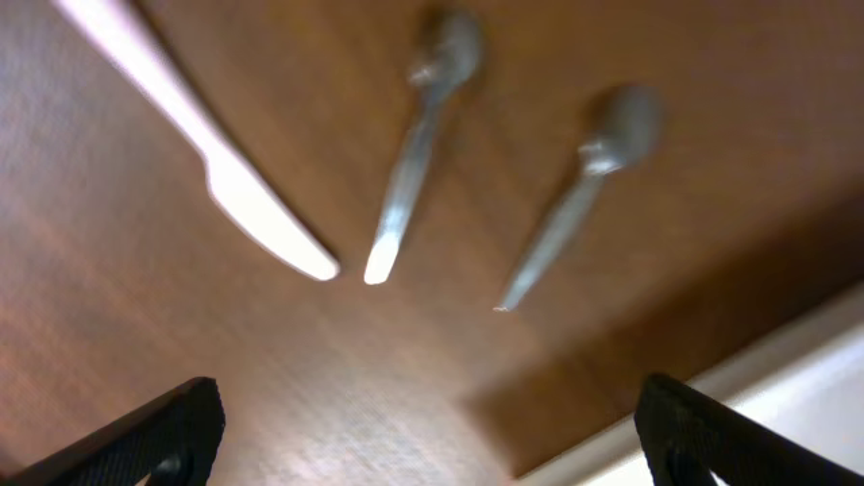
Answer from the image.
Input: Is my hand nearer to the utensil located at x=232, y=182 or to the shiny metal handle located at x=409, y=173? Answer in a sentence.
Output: The shiny metal handle is closer.
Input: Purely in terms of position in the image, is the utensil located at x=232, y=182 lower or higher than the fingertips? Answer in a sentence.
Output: The utensil located at x=232, y=182 is higher in the image.
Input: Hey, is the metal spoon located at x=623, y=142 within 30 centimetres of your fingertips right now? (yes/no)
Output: yes
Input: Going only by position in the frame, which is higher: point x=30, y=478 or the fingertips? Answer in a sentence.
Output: In the frame, the fingertips appear higher than point x=30, y=478.
